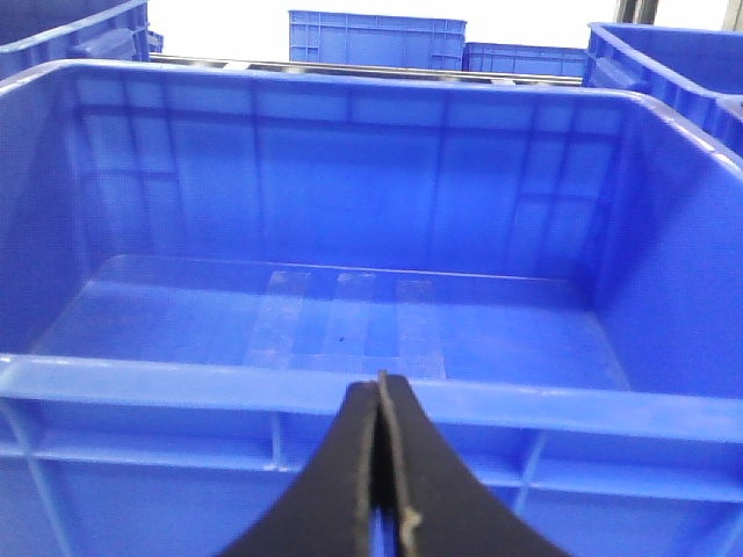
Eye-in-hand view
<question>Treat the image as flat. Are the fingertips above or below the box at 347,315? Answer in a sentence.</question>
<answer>In the image, the fingertips are below the box at 347,315.</answer>
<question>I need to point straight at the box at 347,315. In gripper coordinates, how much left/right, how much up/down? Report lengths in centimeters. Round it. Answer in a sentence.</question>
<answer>To center the box at 347,315 on the tool axis, the gripper moves 2 centimeters left and 11 centimeters down.</answer>
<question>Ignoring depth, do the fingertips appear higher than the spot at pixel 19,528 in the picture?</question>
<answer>Yes.</answer>
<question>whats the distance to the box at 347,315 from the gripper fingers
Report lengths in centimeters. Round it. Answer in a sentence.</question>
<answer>The straight-line distance between the gripper tips and the box at 347,315 is 29 centimeters.</answer>
